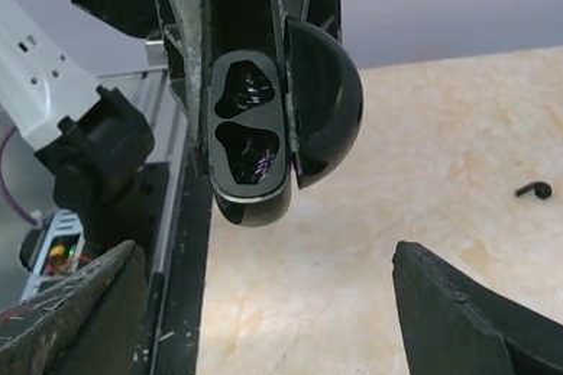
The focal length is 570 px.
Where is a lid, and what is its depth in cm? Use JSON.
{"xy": [325, 102], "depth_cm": 13.0}
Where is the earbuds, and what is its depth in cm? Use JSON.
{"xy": [538, 190], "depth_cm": 53.7}
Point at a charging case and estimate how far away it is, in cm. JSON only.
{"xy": [248, 129], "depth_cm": 14.1}
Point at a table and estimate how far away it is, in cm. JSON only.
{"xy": [476, 102], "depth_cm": 65.7}
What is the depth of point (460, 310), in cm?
9.7
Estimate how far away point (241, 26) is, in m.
0.212
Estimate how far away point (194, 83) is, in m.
0.162
